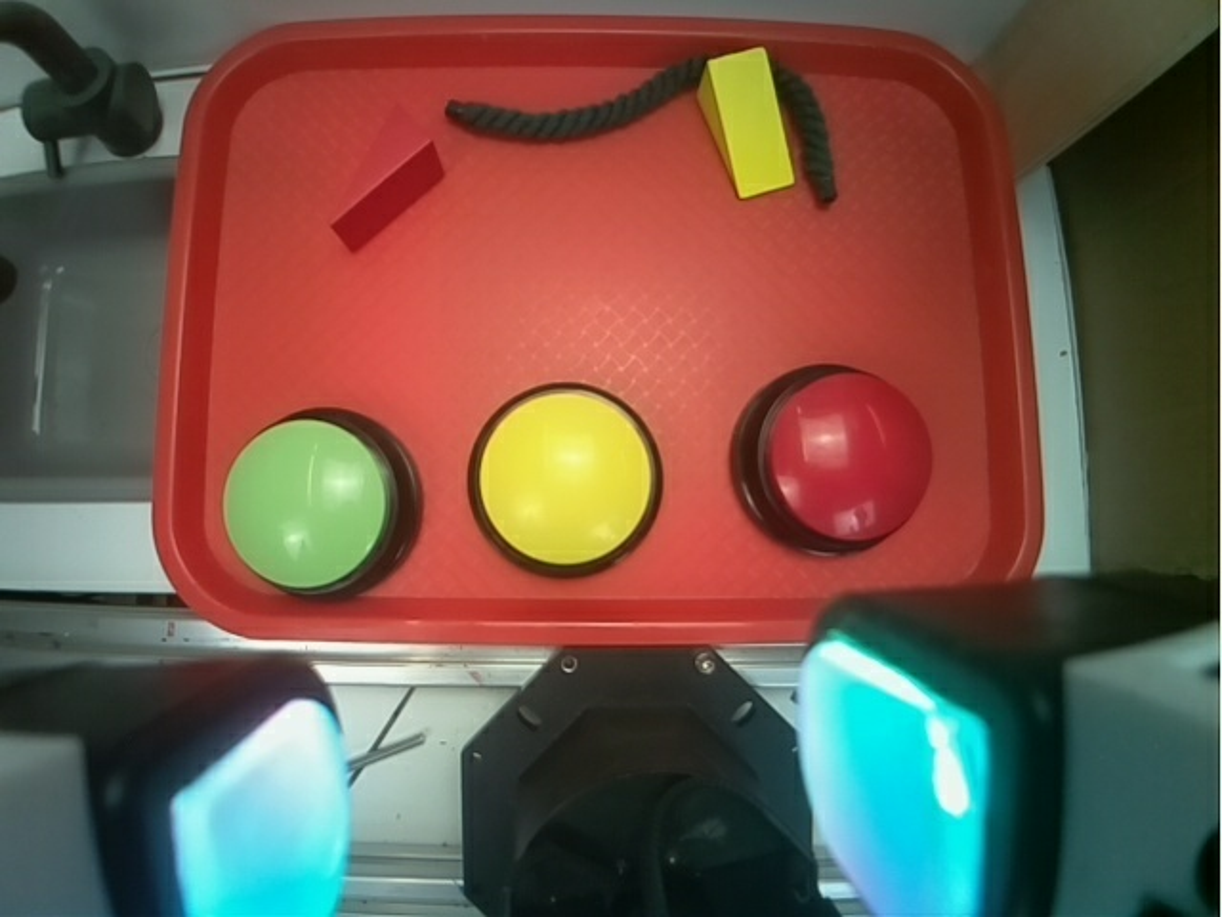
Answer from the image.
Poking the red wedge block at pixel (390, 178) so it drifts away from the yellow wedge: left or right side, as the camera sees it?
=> right
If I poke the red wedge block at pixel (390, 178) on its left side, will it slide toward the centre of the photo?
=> yes
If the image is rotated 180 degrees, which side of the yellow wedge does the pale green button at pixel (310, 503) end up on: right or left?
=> right
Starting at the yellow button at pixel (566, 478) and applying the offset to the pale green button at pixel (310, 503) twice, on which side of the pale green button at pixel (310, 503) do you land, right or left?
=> left
